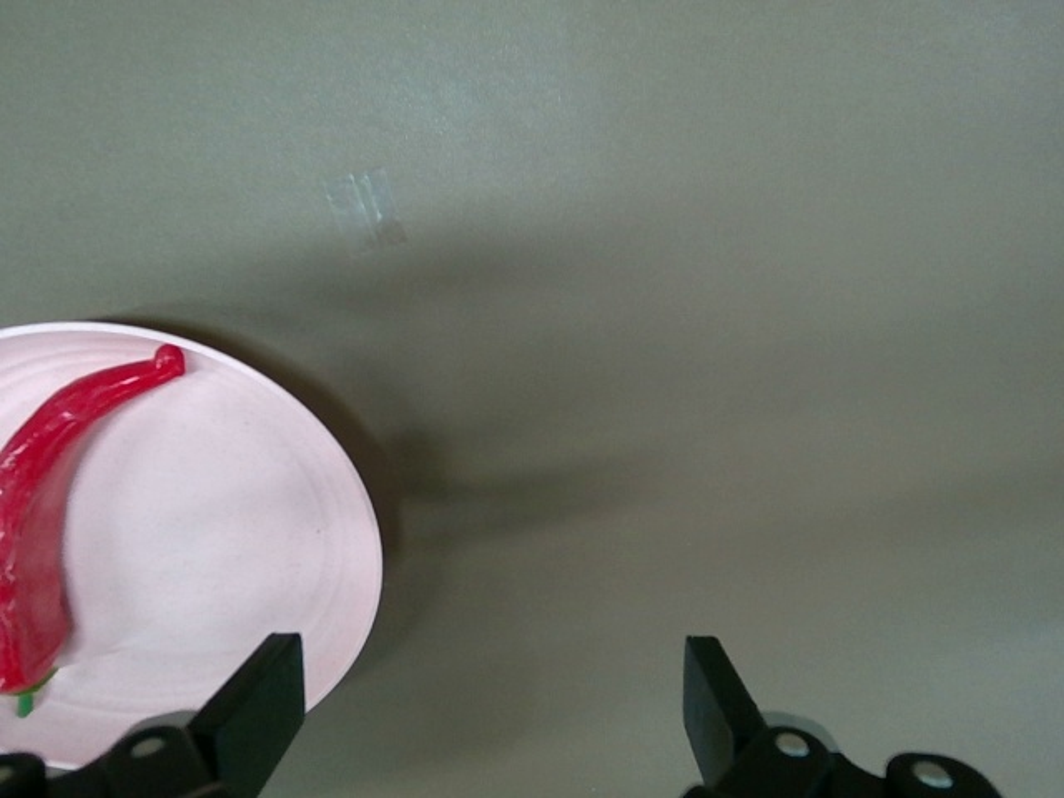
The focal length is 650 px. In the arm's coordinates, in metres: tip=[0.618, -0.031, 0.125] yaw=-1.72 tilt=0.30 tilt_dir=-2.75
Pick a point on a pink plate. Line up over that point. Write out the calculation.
Pink plate: at (220, 531)
Spot straight below the gripper: (465, 447)
Gap right in the picture ≈ -0.108 m
Gap up in the picture ≈ -0.027 m
Picture right, in the arm's axes = (cos(yaw), sin(yaw)) = (cos(-1.72), sin(-1.72)) = (-0.149, -0.989)
Picture up, in the arm's axes = (-sin(yaw), cos(yaw)) = (0.989, -0.149)
Move = gap right · picture right + gap up · picture up = -0.108 · (-0.149, -0.989) + (-0.027) · (0.989, -0.149) = (-0.011, 0.111) m
Goal = tip + move = (0.618, -0.031) + (-0.011, 0.111) = (0.607, 0.080) m
Length of the move = √((-0.011)² + 0.111²) = 0.112 m
Lined up before moving (within 0.02 m)? 0.112 ≥ 0.02, so no
